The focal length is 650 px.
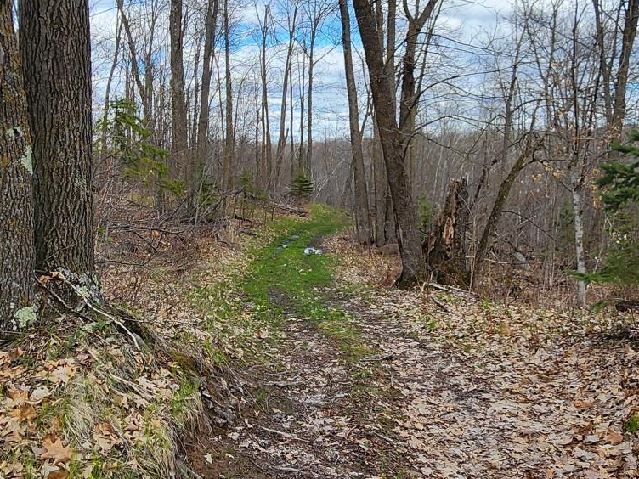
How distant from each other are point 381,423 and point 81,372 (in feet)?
7.72

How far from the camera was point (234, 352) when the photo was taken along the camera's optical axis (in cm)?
670

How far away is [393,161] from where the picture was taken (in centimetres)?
1063

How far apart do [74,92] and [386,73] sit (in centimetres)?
671

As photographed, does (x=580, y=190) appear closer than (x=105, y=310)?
No

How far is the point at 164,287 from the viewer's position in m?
9.48

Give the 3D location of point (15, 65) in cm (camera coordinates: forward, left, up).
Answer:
(453, 215, 125)

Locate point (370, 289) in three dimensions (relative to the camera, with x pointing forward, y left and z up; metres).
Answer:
(11.22, -0.89, -0.80)

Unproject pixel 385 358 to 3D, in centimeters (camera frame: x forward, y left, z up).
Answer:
(709, -71, -125)

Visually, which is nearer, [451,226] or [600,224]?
[451,226]

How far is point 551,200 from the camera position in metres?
16.8

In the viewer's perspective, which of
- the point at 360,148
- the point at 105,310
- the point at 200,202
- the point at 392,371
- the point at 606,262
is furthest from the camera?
the point at 360,148

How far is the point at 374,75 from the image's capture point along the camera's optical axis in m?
10.3

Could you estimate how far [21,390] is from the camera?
4209 millimetres

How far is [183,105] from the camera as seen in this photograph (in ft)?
55.1

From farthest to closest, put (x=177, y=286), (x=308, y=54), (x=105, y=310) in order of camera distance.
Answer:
(x=308, y=54)
(x=177, y=286)
(x=105, y=310)

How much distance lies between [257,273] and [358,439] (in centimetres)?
763

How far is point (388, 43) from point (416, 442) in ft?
30.7

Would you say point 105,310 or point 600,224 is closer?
point 105,310

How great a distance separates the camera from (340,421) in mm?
5339

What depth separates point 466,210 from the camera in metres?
11.0

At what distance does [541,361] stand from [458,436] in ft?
6.92

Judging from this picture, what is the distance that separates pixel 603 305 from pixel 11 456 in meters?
6.60
